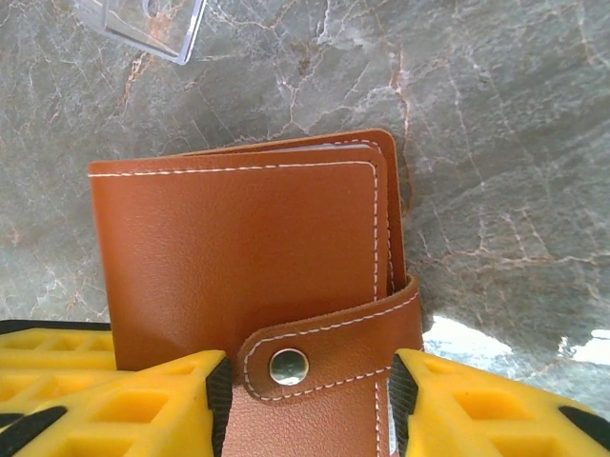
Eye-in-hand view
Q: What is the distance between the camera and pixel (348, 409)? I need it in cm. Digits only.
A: 9.9
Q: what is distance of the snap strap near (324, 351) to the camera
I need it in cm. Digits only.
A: 9.1
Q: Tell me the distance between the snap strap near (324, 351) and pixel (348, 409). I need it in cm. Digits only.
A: 2.1
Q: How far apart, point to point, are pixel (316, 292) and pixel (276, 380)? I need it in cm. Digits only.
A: 2.3
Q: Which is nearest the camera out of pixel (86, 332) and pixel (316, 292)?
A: pixel (316, 292)
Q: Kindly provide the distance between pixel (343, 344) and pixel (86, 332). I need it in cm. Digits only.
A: 8.2
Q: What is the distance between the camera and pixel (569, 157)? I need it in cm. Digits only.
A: 8.3
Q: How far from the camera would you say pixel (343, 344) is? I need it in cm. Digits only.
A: 9.2
